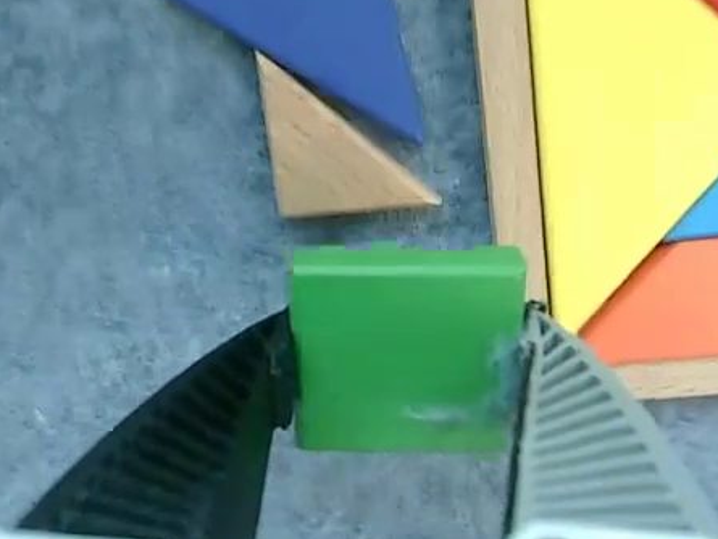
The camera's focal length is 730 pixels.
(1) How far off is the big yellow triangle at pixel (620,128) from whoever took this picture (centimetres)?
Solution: About 14.2 cm
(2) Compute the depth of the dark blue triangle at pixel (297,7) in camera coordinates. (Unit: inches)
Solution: About 5.5 in
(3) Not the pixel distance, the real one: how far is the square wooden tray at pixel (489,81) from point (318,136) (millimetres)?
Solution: About 36 mm
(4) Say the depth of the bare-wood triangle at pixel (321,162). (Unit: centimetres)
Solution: About 14.8 cm
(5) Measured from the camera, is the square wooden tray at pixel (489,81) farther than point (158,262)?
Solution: No
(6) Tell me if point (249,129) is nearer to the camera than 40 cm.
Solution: Yes
